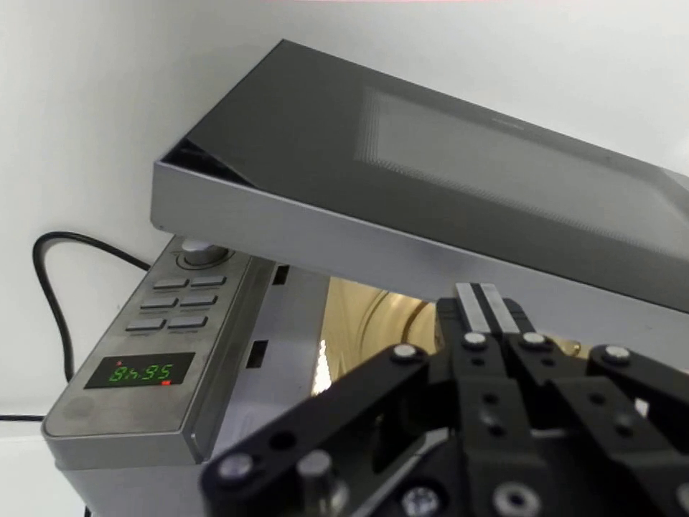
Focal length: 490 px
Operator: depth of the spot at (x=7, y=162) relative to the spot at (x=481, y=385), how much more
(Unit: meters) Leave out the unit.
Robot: 0.359
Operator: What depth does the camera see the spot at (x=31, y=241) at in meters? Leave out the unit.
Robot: 0.503
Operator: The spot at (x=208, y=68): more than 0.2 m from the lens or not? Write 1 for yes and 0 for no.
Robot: 1
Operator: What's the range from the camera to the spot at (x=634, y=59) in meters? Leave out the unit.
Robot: 0.368
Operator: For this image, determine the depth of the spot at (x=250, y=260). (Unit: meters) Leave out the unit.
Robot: 0.374
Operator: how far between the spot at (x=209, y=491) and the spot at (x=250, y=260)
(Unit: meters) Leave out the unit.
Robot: 0.299
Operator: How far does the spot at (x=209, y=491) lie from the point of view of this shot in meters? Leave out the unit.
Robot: 0.082
